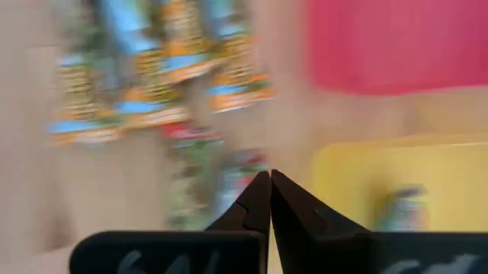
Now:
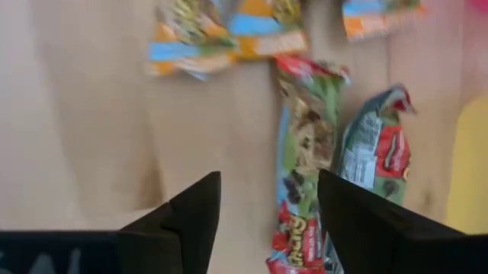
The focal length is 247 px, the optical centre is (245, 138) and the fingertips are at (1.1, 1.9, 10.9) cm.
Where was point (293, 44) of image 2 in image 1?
[175, 116]
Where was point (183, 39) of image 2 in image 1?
[80, 120]
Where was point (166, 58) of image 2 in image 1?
[68, 134]
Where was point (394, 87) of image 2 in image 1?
[250, 150]
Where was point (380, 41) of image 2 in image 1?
[245, 111]
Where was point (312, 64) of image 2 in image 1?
[192, 129]
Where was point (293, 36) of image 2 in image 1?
[175, 110]
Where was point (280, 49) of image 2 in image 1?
[165, 120]
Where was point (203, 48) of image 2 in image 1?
[97, 125]
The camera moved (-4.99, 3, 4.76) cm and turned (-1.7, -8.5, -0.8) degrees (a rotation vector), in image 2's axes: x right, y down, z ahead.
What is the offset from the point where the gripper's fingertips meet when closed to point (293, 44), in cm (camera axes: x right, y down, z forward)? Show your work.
In image 1: (175, 116)
Lens distortion: small
With the camera's turn undone = (175, 116) rotated by (1.7, 8.5, 0.8) degrees = (213, 109)
Disparity in x = 213 − 293 = -80 px
Pixels from centre = 213 − 245 = -32 px
Depth = (focal length × move right − pixels from centre × move ahead) / disparity = (247 × (-4.99) − (-32) × 4.76) / (-80) = (-1232.53 − (-152.32)) / (-80) = -1080.21 / (-80) = 13.5 cm
Right of the camera = (x − centre x) × depth / focal length = (293 − 245) × 13.5 / 247 = 2.6 cm
Down from the camera = (y − centre y) × depth / focal length = (44 − 138) × 13.5 / 247 = -5.1 cm
From the fingertips = (right, down, depth) − fingertips = (2.6, -5.1, 13.5) − (1.1, 1.9, 10.9) = (1.5, -7.0, 2.6) cm
Between the fingers? no
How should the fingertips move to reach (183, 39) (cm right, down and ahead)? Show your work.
In image 1: (80, 120)
Lens distortion: small
With the camera's turn undone = (80, 120) rotated by (1.7, 8.5, 0.8) degrees = (128, 112)
Disparity in y = 112 − 39 = 73 px
Pixels from centre = 112 − 138 = -26 px
Depth = (focal length × move down − pixels from centre × move ahead) / disparity = (247 × 3 − (-26) × 4.76) / 73 = (741 − (-123.76)) / 73 = 864.76 / 73 = 11.8 cm
Right of the camera = (x − centre x) × depth / focal length = (183 − 245) × 11.8 / 247 = -3.0 cm
Down from the camera = (y − centre y) × depth / focal length = (39 − 138) × 11.8 / 247 = -4.7 cm
From the fingertips = (right, down, depth) − fingertips = (-3.0, -4.7, 11.8) − (1.1, 1.9, 10.9) = (-4.1, -6.6, 0.9) cm
Between the fingers? no
